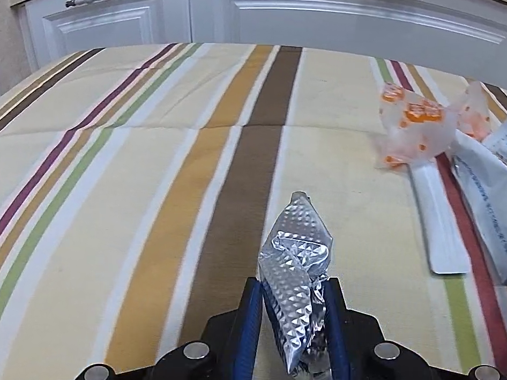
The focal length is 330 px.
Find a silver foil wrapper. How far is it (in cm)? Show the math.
Position in the image: (293, 259)
Endpoints: (263, 288), (322, 289)
Size in pixels = sqrt((322 - 263)^2 + (289 - 288)^2) = 59 px
Physical size: about 2.1 cm
Distance from the camera = focal length * physical size / size in pixels = 330 * 2.1 / 59 = 11.7 cm
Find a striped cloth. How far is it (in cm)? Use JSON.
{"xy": [103, 210], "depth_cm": 17.9}
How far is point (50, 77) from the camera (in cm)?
34.5
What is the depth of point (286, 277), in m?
0.12
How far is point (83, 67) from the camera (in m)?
0.36
